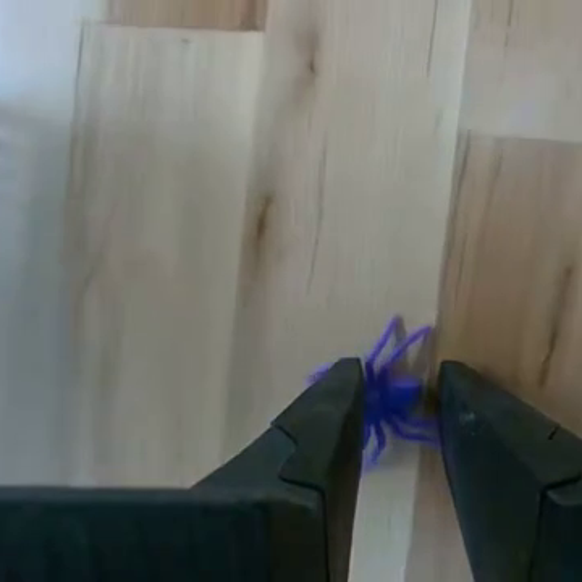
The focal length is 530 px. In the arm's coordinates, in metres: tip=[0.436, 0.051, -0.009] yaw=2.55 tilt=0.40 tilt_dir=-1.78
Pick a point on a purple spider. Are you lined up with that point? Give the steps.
Purple spider: at (392, 390)
Going straight down, the gripper lands at: (406, 387)
Gap right in the image ~ -0.003 m
Gap up in the image ~ -0.001 m
Image right, in the arm's axes = (cos(yaw), sin(yaw)) = (cos(2.55), sin(2.55)) = (-0.830, 0.558)
Image up, in the arm's axes = (-sin(yaw), cos(yaw)) = (-0.558, -0.830)
Move = gap right * image right + gap up * image up = -0.003 * (-0.830, 0.558) + (-0.001) * (-0.558, -0.830) = (0.003, -0.001) m
Target = tip + move = (0.436, 0.051) + (0.003, -0.001) = (0.439, 0.050) m
Distance to move = sqrt(0.003**2 + (-0.001)**2) = 0.003 m
Lined up (within 0.02 m)? 0.003 < 0.02, so yes
